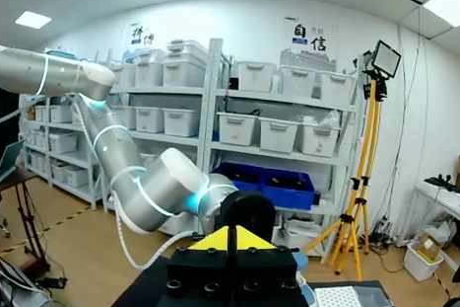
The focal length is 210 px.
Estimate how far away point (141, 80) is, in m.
1.698
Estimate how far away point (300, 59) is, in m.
1.896
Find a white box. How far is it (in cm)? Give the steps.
Position in the image: (279, 133)
Opposite edges: (261, 133), (294, 137)
Size in the image = √((294 − 261)² + (137 − 133)²) = 33 px
Actual size ≈ 24.2 cm
Depth = focal length × actual size / size in the image = 210 × 24.2 / 33 = 154.0 cm
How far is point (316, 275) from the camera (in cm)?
141.2
